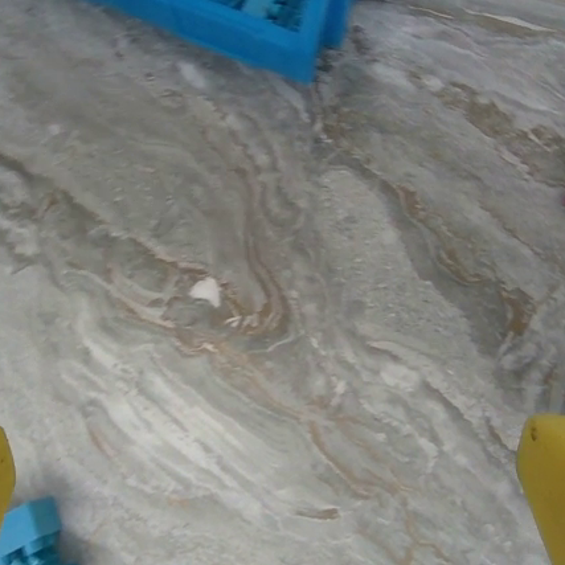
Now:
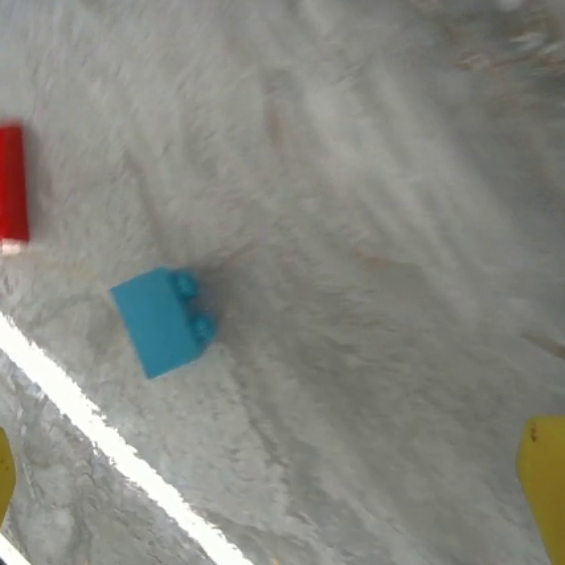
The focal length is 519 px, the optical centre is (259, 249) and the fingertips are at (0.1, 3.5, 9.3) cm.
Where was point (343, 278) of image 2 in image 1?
[167, 522]
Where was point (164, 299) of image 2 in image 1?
out of view
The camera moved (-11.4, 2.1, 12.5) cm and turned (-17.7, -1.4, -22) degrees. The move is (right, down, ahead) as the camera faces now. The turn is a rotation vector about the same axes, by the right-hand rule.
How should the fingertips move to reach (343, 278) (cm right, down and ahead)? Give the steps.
In image 1: (167, 522)
Lens distortion: small
With the camera's turn undone = (167, 522) rotated by (17.7, 1.4, 22) degrees = (130, 299)
Disparity in x = 130 - 343 = -213 px
Pixels from centre = 130 - 259 = -129 px
Depth = (focal length * move right - pixels from centre * move ahead) / disparity = (519 * (-11.4) - (-129) * 12.5) / (-213) = (-5916.6 - (-1612.5)) / (-213) = -4304.1 / (-213) = 20.2 cm
Right of the camera = (x - centre x) * depth / focal length = (343 - 259) * 20.2 / 519 = 3.3 cm
Down from the camera = (y - centre y) * depth / focal length = (278 - 249) * 20.2 / 519 = 1.1 cm
From the fingertips = (right, down, depth) - fingertips = (3.3, 1.1, 20.2) - (0.1, 3.5, 9.3) = (3.2, -2.4, 10.9) cm
Between the fingers? no
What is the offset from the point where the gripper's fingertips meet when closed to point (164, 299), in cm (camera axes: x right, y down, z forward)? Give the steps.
In image 1: out of view, so can't triangulate
Depth ~ 16.6 cm
Right of the camera = (x - centre x) * depth / focal length = (164 - 259) * 16.6 / 519 = -3.0 cm
Down from the camera = (y - centre y) * depth / focal length = (299 - 249) * 16.6 / 519 = 1.6 cm
From the fingertips = (right, down, depth) - fingertips = (-3.0, 1.6, 16.6) - (0.1, 3.5, 9.3) = (-3.1, -1.9, 7.3) cm
Between the fingers? no
